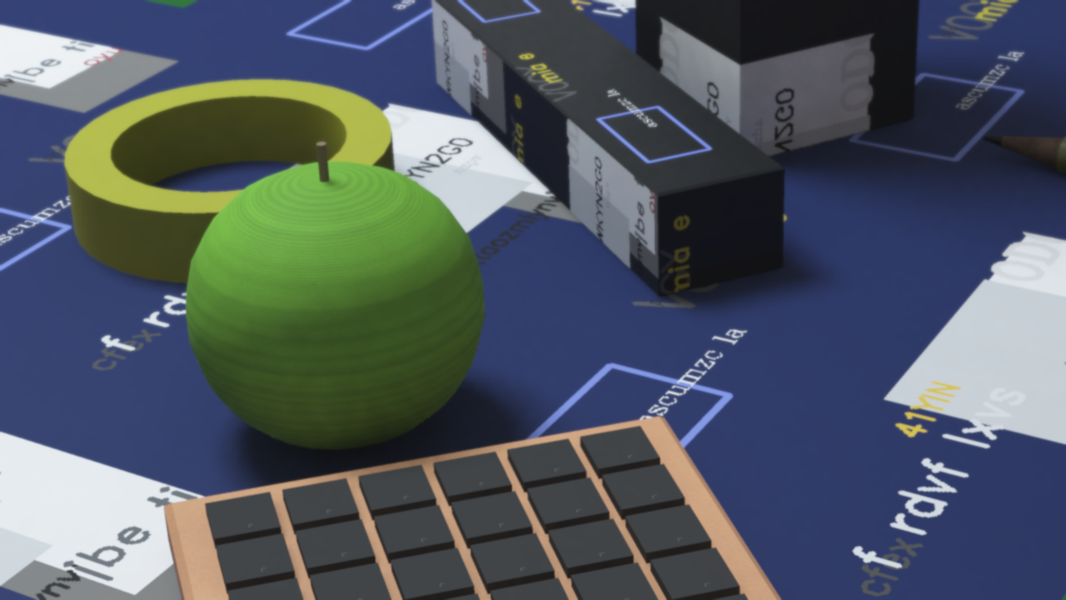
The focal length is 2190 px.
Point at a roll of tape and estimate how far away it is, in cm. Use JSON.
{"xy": [196, 139], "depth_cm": 74.2}
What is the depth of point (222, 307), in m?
0.548
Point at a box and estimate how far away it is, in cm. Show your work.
Position in the image: (614, 141)
Endpoints: (550, 192), (663, 75)
Apparent size = sqrt((663 - 550)**2 + (192 - 75)**2) = 163 px
Actual size ~ 5.3 cm
Depth = focal length * actual size / apparent size = 2190 * 5.3 / 163 = 71.2 cm
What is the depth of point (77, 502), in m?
0.565
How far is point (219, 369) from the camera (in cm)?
55.5
